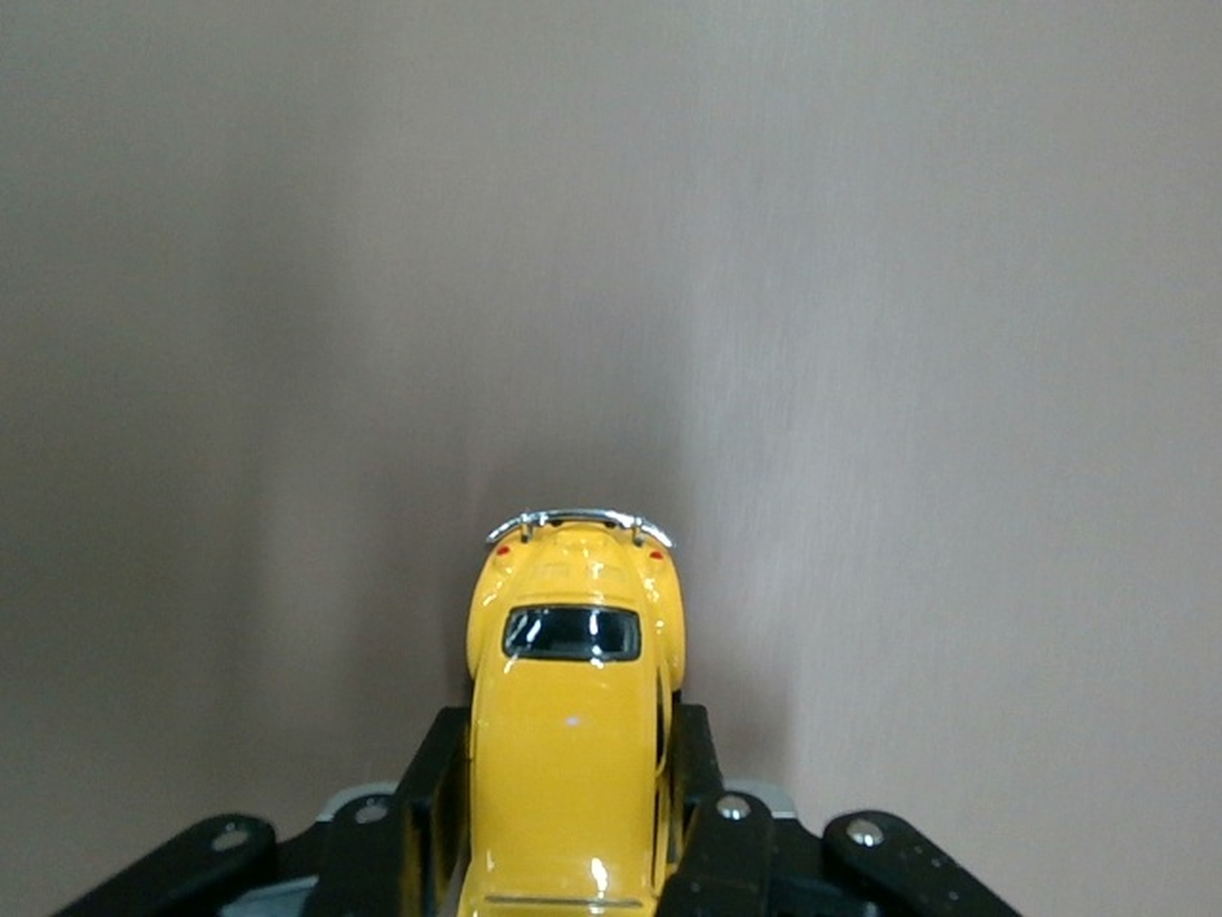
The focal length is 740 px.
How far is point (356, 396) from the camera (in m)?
0.17
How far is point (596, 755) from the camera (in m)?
0.13
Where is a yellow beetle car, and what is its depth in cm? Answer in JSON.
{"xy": [575, 625], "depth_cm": 13.3}
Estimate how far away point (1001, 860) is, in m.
0.16
